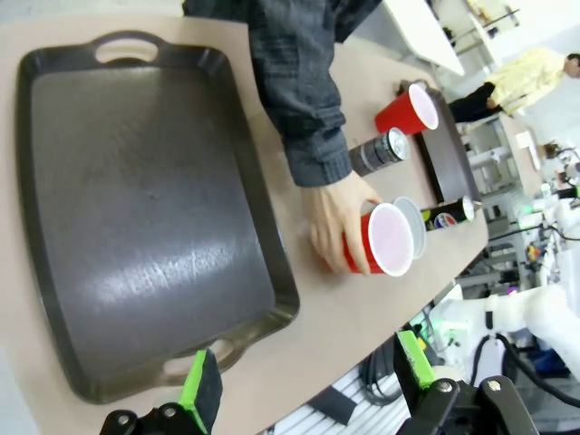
**Question:** Find the depth of the surface at (299, 167).
**Answer:** The surface at (299, 167) appears at a camera distance of 387 mm.

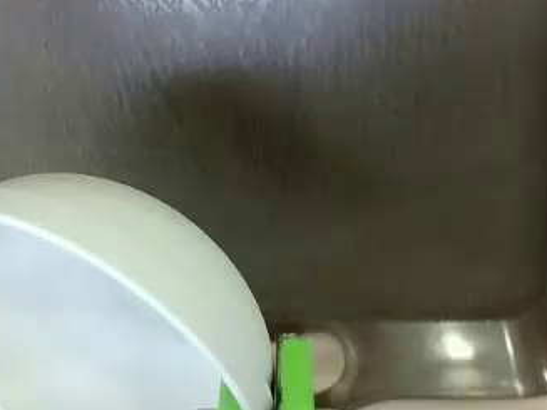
**Question:** Find the depth of the surface at (506, 352).
**Answer:** The surface at (506, 352) appears at a camera distance of 218 mm.

